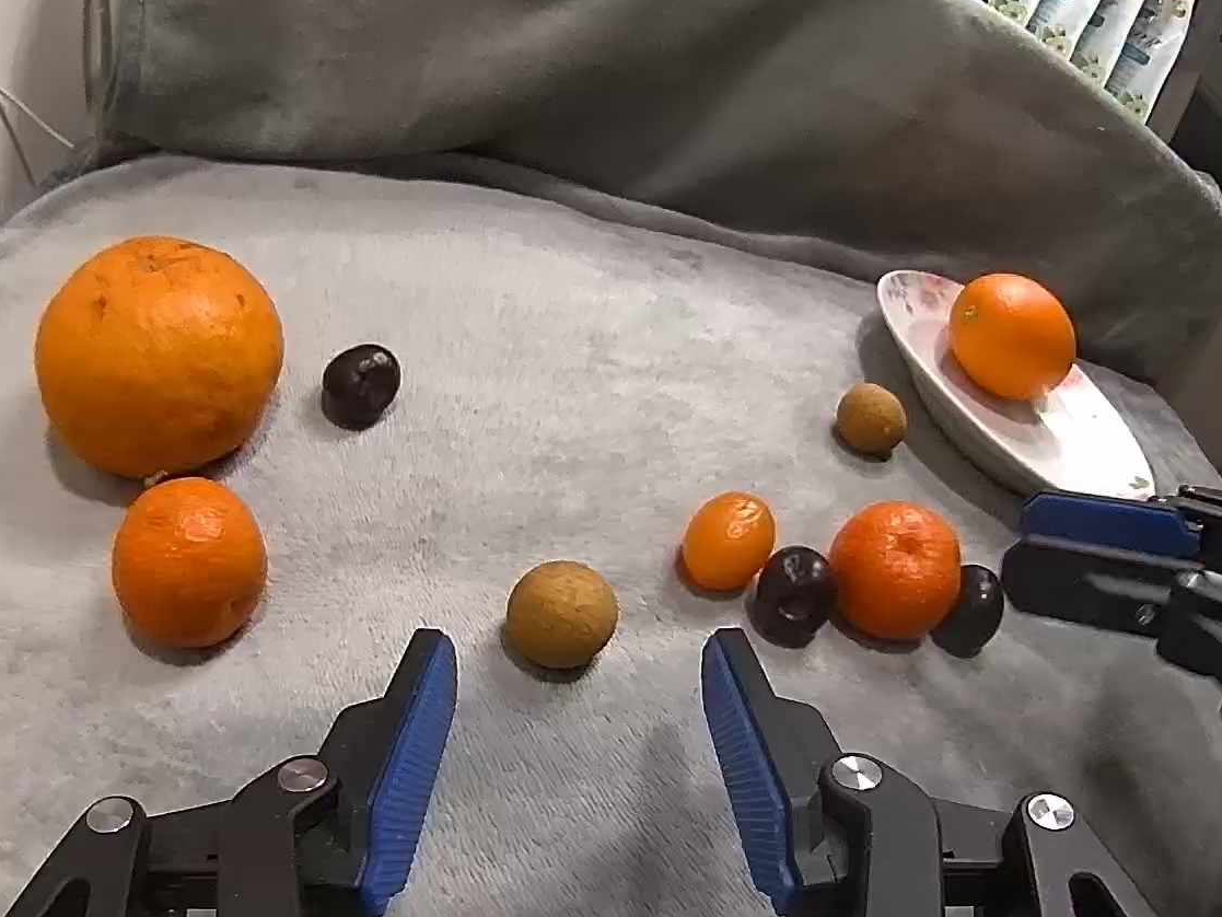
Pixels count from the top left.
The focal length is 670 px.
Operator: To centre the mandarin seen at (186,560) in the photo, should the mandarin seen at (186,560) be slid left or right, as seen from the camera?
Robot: right
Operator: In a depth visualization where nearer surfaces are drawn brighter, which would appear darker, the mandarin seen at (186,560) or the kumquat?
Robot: the kumquat
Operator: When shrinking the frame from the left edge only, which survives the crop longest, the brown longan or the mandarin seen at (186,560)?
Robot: the brown longan
